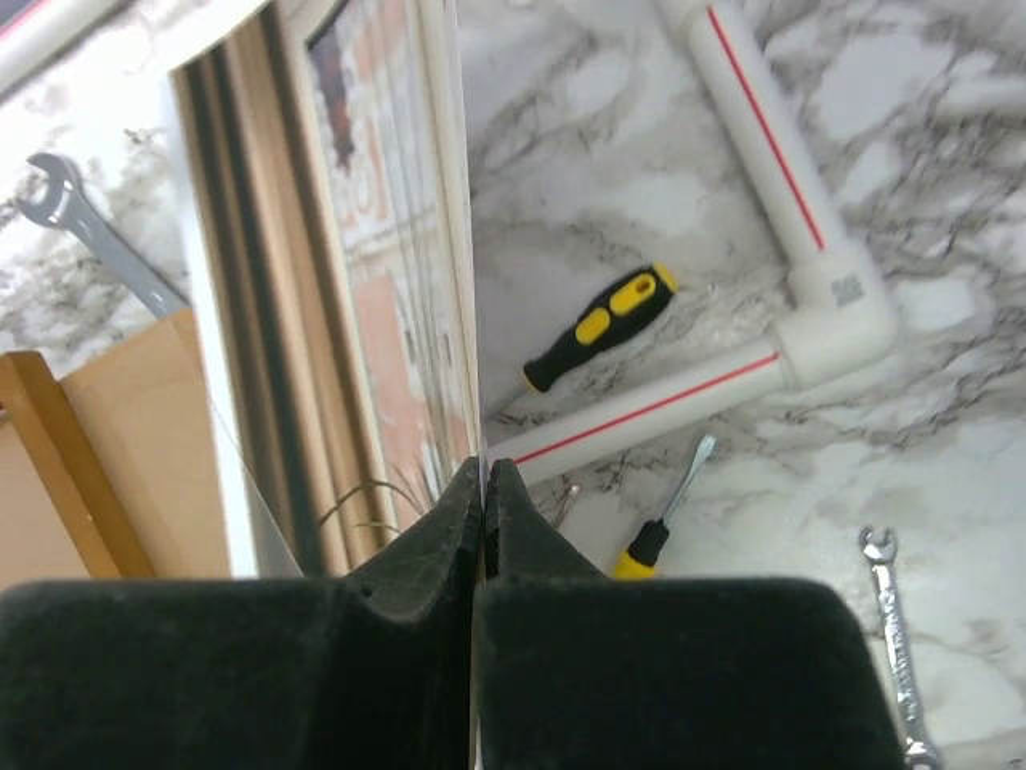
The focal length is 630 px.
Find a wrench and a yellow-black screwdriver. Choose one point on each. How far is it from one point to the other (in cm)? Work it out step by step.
Wrench: pixel (61, 209), depth ≈ 41.4 cm
Yellow-black screwdriver: pixel (621, 312), depth ≈ 28.6 cm
Offset across the image ≈ 36.2 cm
Depth offset = 41.4 - 28.6 = 12.8 cm
Distance = √(offset across the image² + depth offset²) = √(36.2² + 12.8²) = 38.4 cm
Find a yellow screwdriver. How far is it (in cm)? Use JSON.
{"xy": [635, 565], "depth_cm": 29.2}
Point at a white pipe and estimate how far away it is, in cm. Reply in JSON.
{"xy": [842, 328], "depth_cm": 25.2}
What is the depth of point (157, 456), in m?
0.35
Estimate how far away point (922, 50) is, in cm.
27.4
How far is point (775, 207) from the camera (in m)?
0.26
